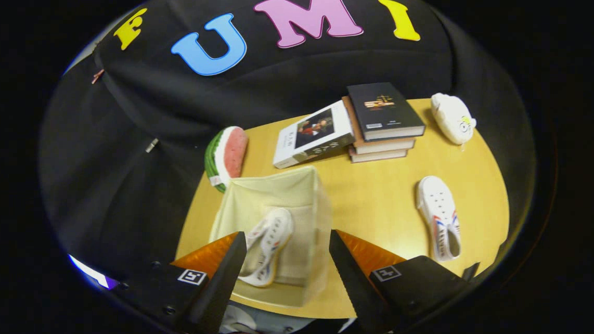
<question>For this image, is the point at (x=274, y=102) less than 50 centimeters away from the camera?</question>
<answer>no</answer>
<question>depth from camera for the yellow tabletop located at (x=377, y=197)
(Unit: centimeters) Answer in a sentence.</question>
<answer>In camera coordinates, the yellow tabletop located at (x=377, y=197) has a depth of 38.6 centimeters.</answer>
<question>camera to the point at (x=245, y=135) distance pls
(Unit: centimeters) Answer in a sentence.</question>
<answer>Seen from the camera, the point at (x=245, y=135) lies at a depth of 67.7 centimeters.</answer>
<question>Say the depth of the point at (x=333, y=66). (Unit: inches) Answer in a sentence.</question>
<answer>From where the picture was taken, the point at (x=333, y=66) is about 22.8 inches away.</answer>
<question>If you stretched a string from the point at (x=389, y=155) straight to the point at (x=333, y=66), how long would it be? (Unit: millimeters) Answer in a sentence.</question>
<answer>As the crow flies, the point at (x=389, y=155) to the point at (x=333, y=66) is 475 millimeters.</answer>
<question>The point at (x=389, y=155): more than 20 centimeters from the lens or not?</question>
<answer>yes</answer>
